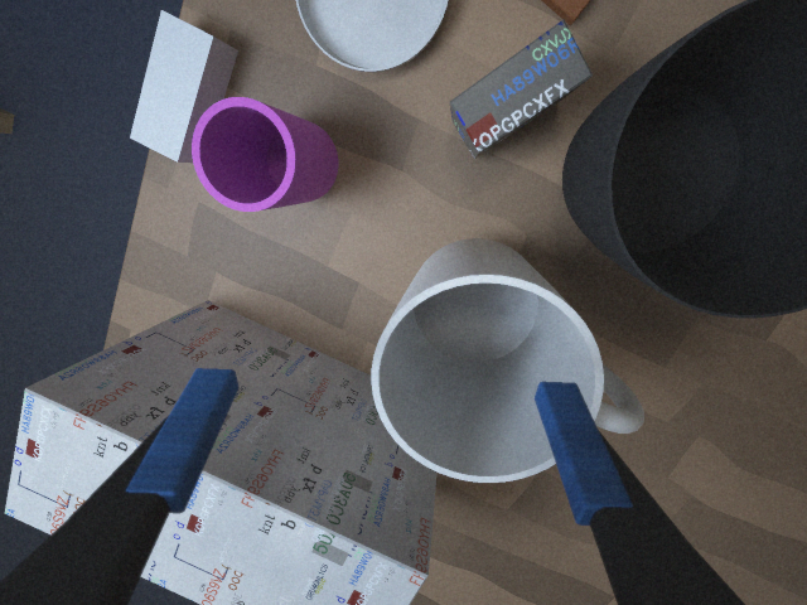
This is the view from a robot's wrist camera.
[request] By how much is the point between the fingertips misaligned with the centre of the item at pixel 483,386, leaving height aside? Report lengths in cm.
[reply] 3.4 centimetres
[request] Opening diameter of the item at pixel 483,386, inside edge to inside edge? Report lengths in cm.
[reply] 7.6 centimetres
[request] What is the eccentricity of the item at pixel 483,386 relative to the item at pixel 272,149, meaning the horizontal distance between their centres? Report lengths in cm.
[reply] 13.0 centimetres
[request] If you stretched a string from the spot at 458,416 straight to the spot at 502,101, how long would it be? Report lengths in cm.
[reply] 13.7 centimetres
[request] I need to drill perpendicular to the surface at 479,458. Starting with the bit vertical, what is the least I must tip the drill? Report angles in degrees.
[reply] 89 deg
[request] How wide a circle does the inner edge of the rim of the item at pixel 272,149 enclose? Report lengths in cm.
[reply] 3.9 centimetres
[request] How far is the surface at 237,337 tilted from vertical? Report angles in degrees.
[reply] 0 deg
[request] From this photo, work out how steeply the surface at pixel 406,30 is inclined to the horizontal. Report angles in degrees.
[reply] 0 deg
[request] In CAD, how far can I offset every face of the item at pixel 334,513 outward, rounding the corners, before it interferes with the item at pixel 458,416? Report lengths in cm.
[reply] 3.2 centimetres
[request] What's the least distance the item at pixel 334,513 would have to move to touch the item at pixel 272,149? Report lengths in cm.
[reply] 8.2 centimetres
